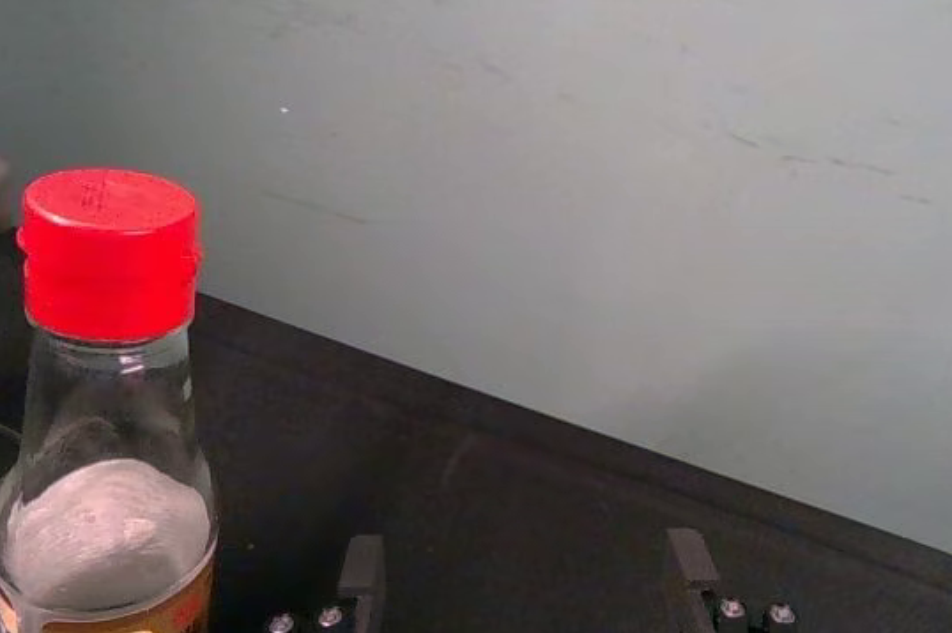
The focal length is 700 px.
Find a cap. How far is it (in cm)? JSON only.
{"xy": [107, 236], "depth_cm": 12.0}
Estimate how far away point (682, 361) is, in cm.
69.5
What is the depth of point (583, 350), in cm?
71.5
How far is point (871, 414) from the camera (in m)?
0.674
